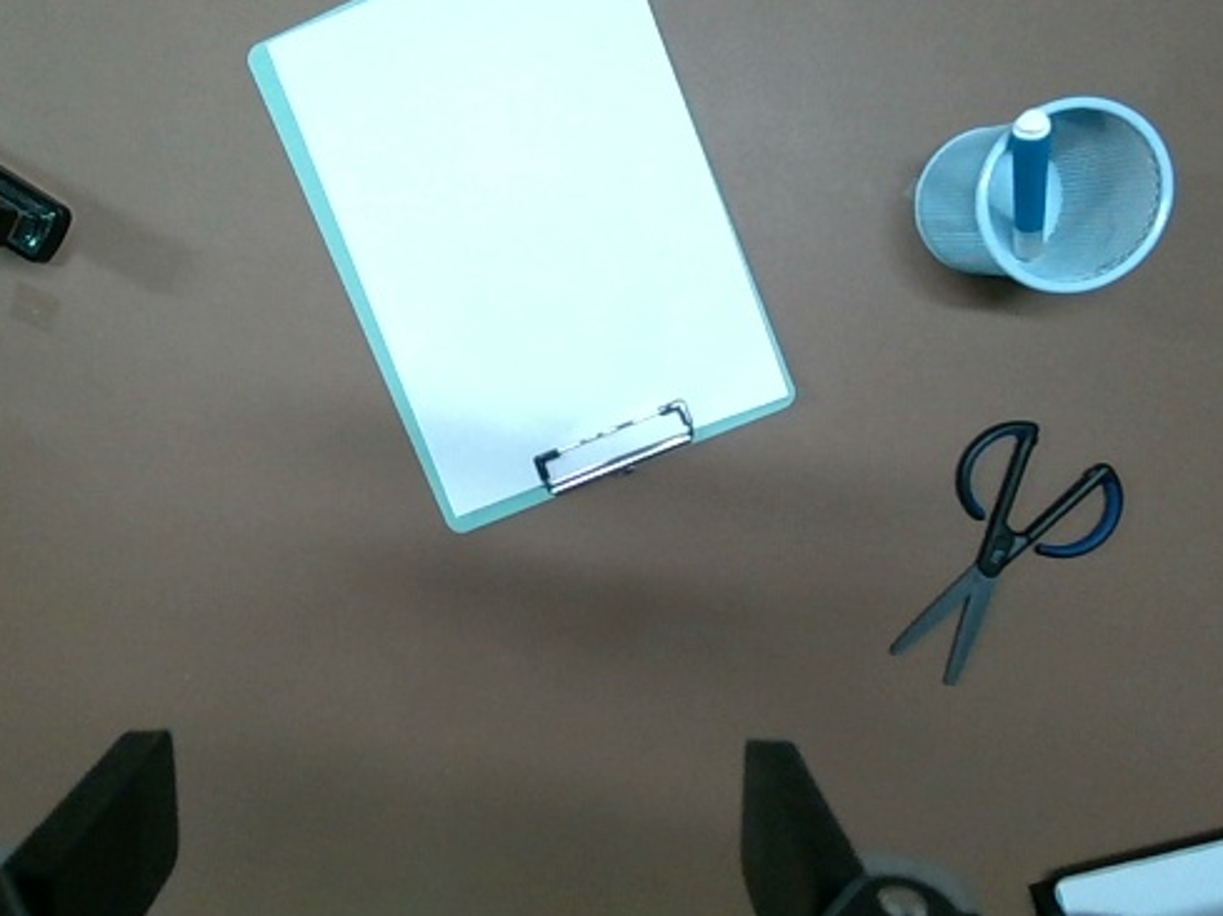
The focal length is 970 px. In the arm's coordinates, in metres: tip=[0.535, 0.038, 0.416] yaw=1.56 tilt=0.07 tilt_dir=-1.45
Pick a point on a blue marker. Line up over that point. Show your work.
Blue marker: at (1034, 131)
Going straight down, the gripper lands at: (553, 423)
Offset right in the picture ≈ 0.217 m
Offset up in the picture ≈ 0.146 m
Picture right, in the arm's axes = (cos(yaw), sin(yaw)) = (cos(1.56), sin(1.56)) = (0.011, 1.000)
Picture up, in the arm's axes = (-sin(yaw), cos(yaw)) = (-1.000, 0.011)
Move = offset right * picture right + offset up * picture up = 0.217 * (0.011, 1.000) + 0.146 * (-1.000, 0.011) = (-0.144, 0.219) m
New position = tip + move = (0.535, 0.038) + (-0.144, 0.219) = (0.391, 0.257) m
Distance to move = sqrt((-0.144)^2 + 0.219^2) = 0.262 m
Lined up before moving (within 0.02 m)? 0.262 >= 0.02, so no
